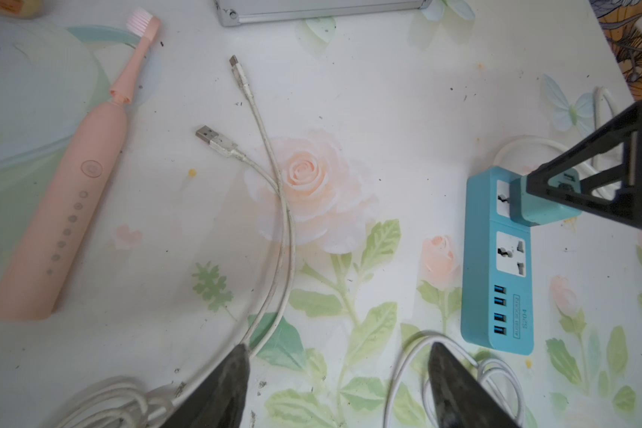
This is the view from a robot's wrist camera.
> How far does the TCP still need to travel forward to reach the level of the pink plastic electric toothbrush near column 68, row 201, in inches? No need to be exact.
~3 in
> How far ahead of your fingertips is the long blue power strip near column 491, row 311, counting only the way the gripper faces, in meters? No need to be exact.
~0.10 m
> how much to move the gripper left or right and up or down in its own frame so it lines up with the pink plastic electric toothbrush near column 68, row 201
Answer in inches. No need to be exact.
7 in to the left, 1 in up
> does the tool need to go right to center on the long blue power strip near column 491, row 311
yes
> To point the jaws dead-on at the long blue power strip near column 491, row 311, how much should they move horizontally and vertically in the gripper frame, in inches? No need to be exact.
5 in to the right, 3 in down
